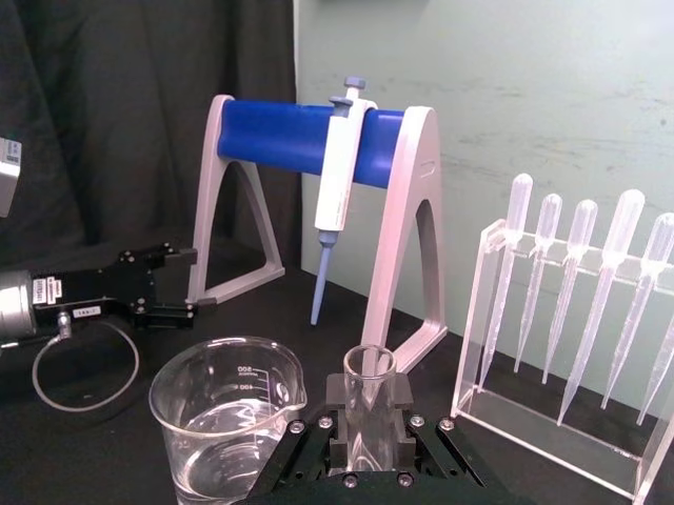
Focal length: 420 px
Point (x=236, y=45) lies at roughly 0.84 metres from the camera.
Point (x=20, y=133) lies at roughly 0.64 metres from the camera.
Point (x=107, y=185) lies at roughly 0.77 metres from the camera.
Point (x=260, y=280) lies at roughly 0.64 metres from the camera.
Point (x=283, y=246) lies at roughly 1.10 metres from the camera.
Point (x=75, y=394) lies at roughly 0.41 metres from the camera.
